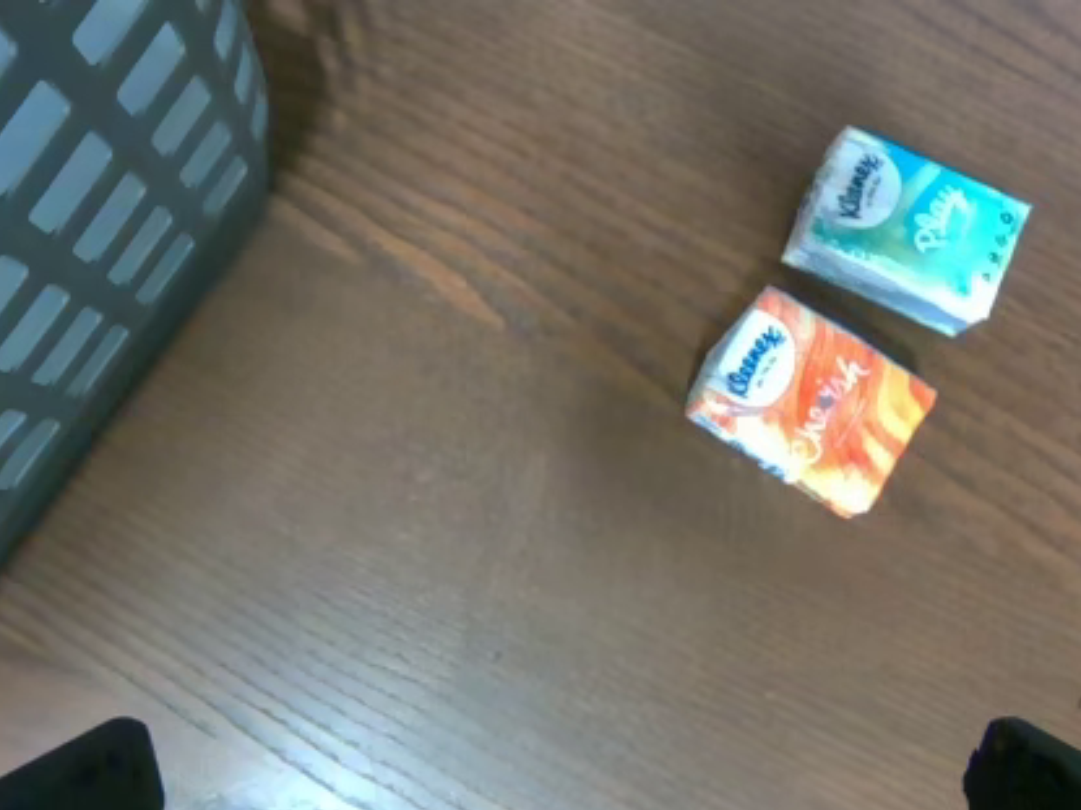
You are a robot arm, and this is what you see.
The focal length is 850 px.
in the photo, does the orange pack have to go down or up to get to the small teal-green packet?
Up
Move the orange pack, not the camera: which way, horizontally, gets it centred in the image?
Left
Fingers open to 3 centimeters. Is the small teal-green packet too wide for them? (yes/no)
Yes
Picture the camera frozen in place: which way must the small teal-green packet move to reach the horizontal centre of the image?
Left
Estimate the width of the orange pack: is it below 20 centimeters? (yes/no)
Yes
